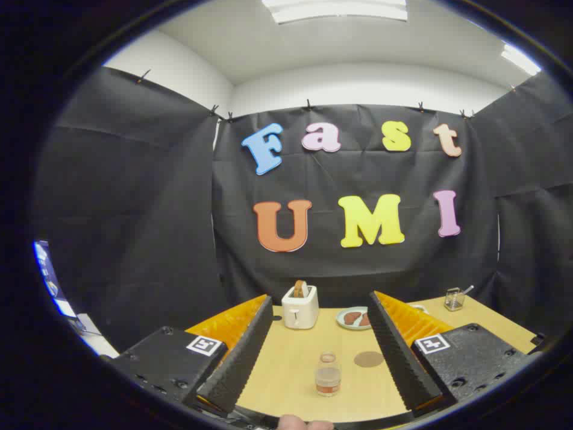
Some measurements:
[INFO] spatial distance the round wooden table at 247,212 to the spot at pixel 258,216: can't see any round wooden table
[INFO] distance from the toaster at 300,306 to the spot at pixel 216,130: 136.9 centimetres
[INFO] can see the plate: yes
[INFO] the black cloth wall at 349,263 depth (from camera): 94.6 centimetres
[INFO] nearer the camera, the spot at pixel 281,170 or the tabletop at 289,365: the tabletop at 289,365
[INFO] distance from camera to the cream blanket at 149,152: not in frame
